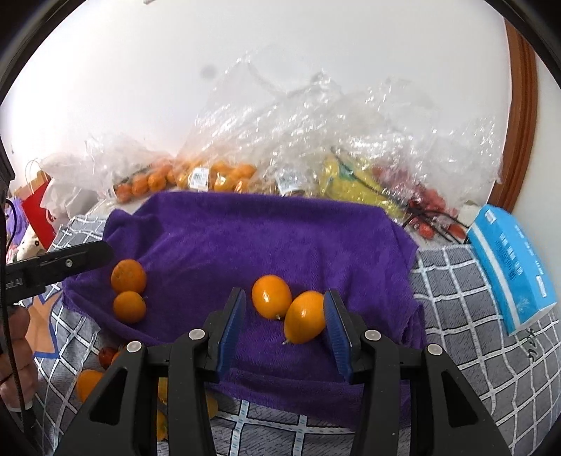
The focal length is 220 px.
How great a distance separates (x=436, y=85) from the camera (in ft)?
0.81

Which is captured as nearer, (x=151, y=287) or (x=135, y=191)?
(x=151, y=287)

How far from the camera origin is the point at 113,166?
0.26 m

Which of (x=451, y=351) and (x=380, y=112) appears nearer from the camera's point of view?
(x=451, y=351)

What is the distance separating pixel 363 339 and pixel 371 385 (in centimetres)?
2.3

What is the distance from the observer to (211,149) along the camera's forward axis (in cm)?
33.5

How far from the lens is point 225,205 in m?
0.28

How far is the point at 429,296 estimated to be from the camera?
179 millimetres

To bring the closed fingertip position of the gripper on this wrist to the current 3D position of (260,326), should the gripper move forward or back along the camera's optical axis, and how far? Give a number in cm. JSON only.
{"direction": "forward", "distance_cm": 3.9}

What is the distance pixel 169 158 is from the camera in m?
0.41

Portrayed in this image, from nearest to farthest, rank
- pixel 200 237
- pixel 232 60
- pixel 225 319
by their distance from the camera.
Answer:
pixel 225 319
pixel 200 237
pixel 232 60

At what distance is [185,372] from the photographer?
0.178 ft

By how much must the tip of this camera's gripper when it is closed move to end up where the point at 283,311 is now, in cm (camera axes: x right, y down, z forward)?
(-0.2, 2.0, 3.1)

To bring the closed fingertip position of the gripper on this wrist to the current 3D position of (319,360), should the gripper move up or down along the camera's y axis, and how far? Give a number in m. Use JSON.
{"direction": "down", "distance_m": 0.054}

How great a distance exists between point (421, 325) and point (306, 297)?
9.4 centimetres

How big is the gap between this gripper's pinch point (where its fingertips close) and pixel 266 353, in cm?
5.6

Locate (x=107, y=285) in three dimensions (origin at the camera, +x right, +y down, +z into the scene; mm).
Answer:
(-204, 54, 182)

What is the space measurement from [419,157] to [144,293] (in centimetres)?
36.1

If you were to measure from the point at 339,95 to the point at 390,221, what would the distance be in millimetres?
235

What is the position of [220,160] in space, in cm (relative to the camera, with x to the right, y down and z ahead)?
(-11.0, -13.3, 33.8)

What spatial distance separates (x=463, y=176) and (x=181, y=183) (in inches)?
20.37

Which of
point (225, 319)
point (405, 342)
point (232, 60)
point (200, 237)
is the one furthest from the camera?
point (232, 60)

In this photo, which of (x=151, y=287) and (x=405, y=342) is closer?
(x=405, y=342)

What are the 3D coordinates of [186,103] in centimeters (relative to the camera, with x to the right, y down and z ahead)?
(-19.9, -27.5, 34.4)

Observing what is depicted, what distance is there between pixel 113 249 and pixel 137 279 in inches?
3.09

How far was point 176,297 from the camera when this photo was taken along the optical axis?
188 millimetres

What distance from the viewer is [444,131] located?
294 millimetres
